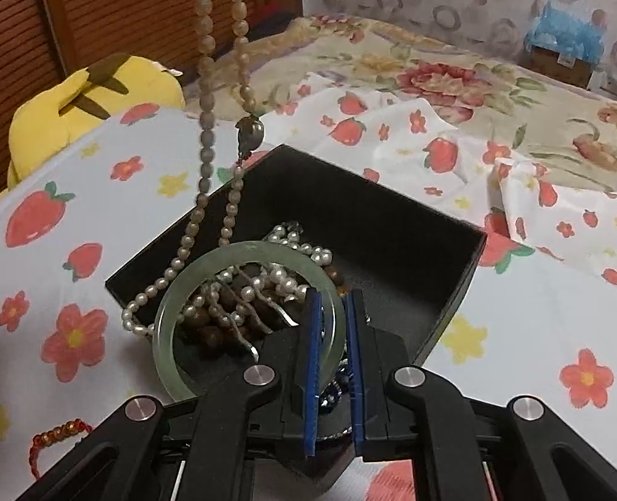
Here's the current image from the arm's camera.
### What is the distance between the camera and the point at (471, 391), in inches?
6.6

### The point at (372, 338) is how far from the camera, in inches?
3.9

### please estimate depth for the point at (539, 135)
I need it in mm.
768

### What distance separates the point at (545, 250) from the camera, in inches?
19.8

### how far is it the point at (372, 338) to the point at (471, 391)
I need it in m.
0.105

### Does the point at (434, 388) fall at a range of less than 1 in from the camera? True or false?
false

